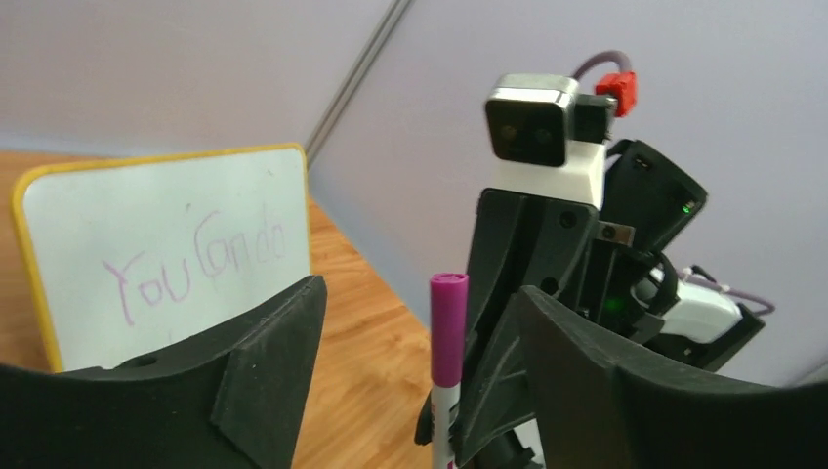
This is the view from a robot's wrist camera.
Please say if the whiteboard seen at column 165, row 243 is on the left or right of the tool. Left
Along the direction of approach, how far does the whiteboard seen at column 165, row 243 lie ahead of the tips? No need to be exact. 16 centimetres
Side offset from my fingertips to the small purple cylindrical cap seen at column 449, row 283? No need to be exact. 1 centimetre right
